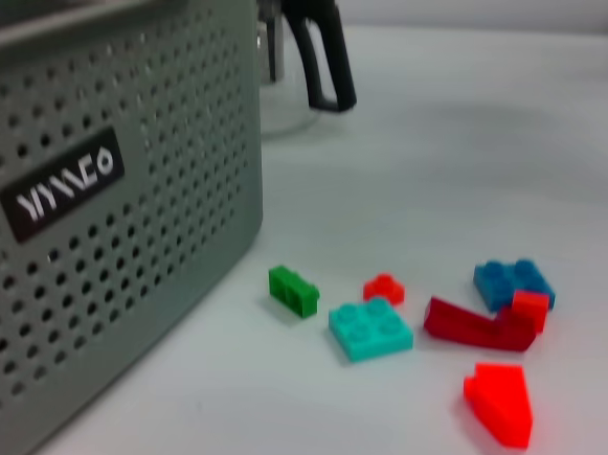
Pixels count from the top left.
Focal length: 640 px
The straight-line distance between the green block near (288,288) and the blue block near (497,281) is eleven centimetres.
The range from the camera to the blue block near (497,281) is thirty-three centimetres.
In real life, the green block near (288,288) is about three centimetres long.
